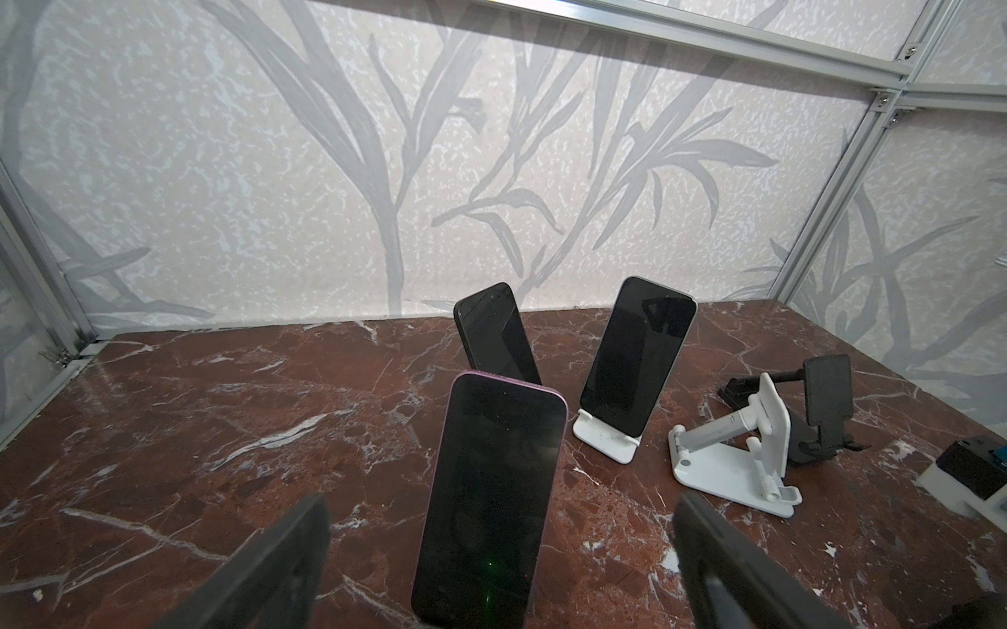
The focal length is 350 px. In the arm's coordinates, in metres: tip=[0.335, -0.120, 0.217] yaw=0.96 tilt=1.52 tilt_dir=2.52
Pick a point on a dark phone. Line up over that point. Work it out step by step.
Dark phone: at (488, 320)
Spot straight below the gripper: below the picture
Error right in the picture ≈ -0.004 m
Error up in the picture ≈ 0.204 m
Picture right, in the arm's axes = (cos(yaw), sin(yaw)) = (cos(0.96), sin(0.96)) = (0.574, 0.819)
Picture up, in the arm's axes = (-sin(yaw), cos(yaw)) = (-0.819, 0.574)
Move = error right * picture right + error up * picture up = -0.004 * (0.574, 0.819) + 0.204 * (-0.819, 0.574) = (-0.169, 0.114) m
Target = tip + move = (0.335, -0.120) + (-0.169, 0.114) = (0.166, -0.006) m
Distance to move = sqrt((-0.169)^2 + 0.114^2) = 0.204 m
Lined up already (within 0.02 m)? 0.204 >= 0.02, so no
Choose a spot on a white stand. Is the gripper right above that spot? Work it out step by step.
White stand: at (739, 475)
Spot straight below the gripper: below the picture
Error right in the picture ≈ 0.270 m
Error up in the picture ≈ 0.179 m
Picture right, in the arm's axes = (cos(yaw), sin(yaw)) = (cos(0.96), sin(0.96)) = (0.574, 0.819)
Picture up, in the arm's axes = (-sin(yaw), cos(yaw)) = (-0.819, 0.574)
Move = error right * picture right + error up * picture up = 0.270 * (0.574, 0.819) + 0.179 * (-0.819, 0.574) = (0.008, 0.324) m
Target = tip + move = (0.335, -0.120) + (0.008, 0.324) = (0.343, 0.204) m
Distance to move = sqrt(0.008^2 + 0.324^2) = 0.324 m
Lined up (within 0.02 m)? 0.324 >= 0.02, so no
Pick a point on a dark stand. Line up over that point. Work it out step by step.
Dark stand: at (820, 437)
Spot straight below the gripper: below the picture
Error right in the picture ≈ 0.363 m
Error up in the picture ≈ 0.207 m
Picture right, in the arm's axes = (cos(yaw), sin(yaw)) = (cos(0.96), sin(0.96)) = (0.574, 0.819)
Picture up, in the arm's axes = (-sin(yaw), cos(yaw)) = (-0.819, 0.574)
Move = error right * picture right + error up * picture up = 0.363 * (0.574, 0.819) + 0.207 * (-0.819, 0.574) = (0.039, 0.416) m
Target = tip + move = (0.335, -0.120) + (0.039, 0.416) = (0.374, 0.296) m
Distance to move = sqrt(0.039^2 + 0.416^2) = 0.418 m
Lined up already (within 0.02 m)? 0.418 >= 0.02, so no
